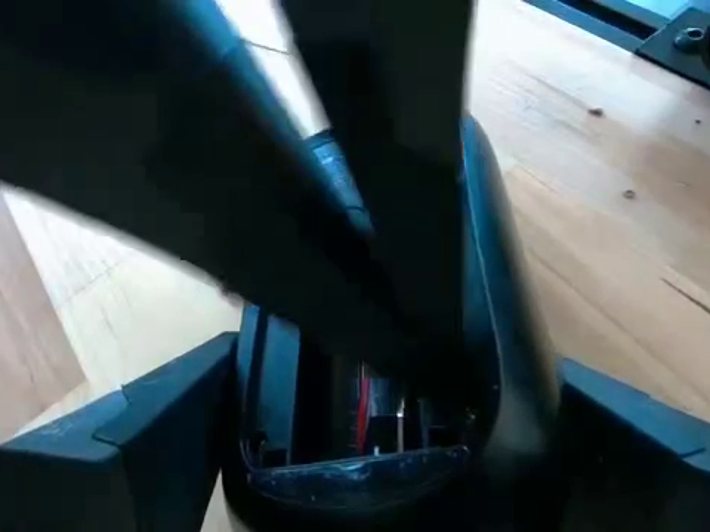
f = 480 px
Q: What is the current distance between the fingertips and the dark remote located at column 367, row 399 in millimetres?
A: roughly 28 mm
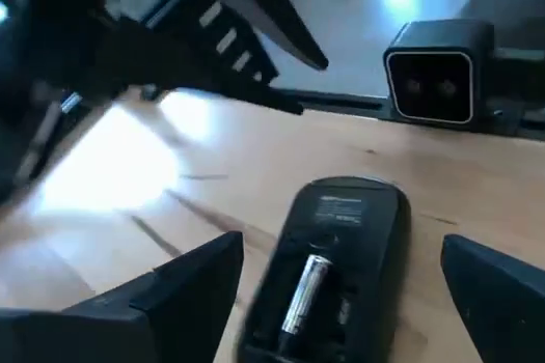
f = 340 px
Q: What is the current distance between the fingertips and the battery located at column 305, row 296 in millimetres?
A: roughly 37 mm
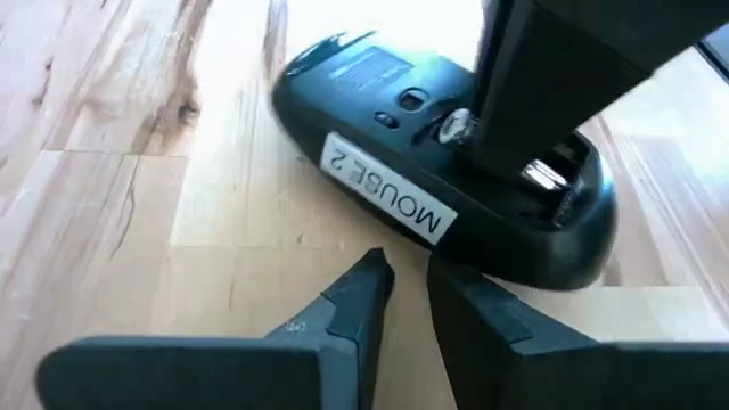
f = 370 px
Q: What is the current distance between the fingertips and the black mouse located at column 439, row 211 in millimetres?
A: roughly 25 mm
